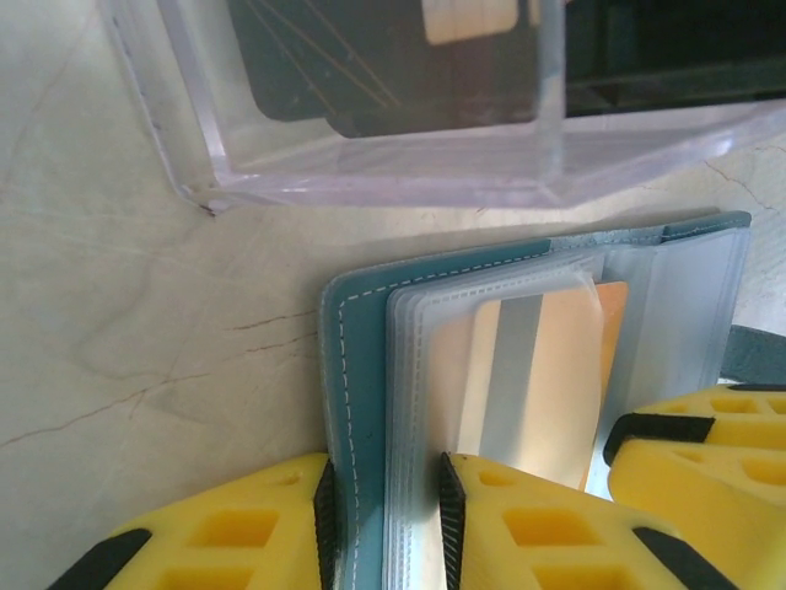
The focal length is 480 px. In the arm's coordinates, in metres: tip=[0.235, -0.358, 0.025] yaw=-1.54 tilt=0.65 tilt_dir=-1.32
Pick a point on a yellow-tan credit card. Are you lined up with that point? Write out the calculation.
Yellow-tan credit card: pixel (553, 369)
Going straight down, the gripper lands at: (390, 479)
Error right in the picture ≈ 0.041 m
Error up in the picture ≈ 0.014 m
Picture right, in the arm's axes = (cos(yaw), sin(yaw)) = (cos(-1.54), sin(-1.54)) = (0.031, -1.000)
Picture up, in the arm's axes = (-sin(yaw), cos(yaw)) = (1.000, 0.031)
Move = error right × picture right + error up × picture up = 0.041 × (0.031, -1.000) + 0.014 × (1.000, 0.031) = (0.015, -0.041) m
New position = tip + move = (0.235, -0.358) + (0.015, -0.041) = (0.250, -0.399) m
Distance to move = √(0.015² + (-0.041)²) = 0.044 m
Lined up (within 0.02 m)? 0.044 ≥ 0.02, so no
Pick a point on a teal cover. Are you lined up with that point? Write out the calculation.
Teal cover: pixel (362, 357)
Going straight down, the gripper lands at: (390, 479)
Error right in the picture ≈ -0.004 m
Error up in the picture ≈ 0.027 m
Picture right, in the arm's axes = (cos(yaw), sin(yaw)) = (cos(-1.54), sin(-1.54)) = (0.031, -1.000)
Picture up, in the arm's axes = (-sin(yaw), cos(yaw)) = (1.000, 0.031)
Move = error right × picture right + error up × picture up = -0.004 × (0.031, -1.000) + 0.027 × (1.000, 0.031) = (0.027, 0.005) m
New position = tip + move = (0.235, -0.358) + (0.027, 0.005) = (0.262, -0.353) m
Distance to move = √(0.027² + 0.005²) = 0.027 m
Lined up (within 0.02 m)? 0.027 ≥ 0.02, so no
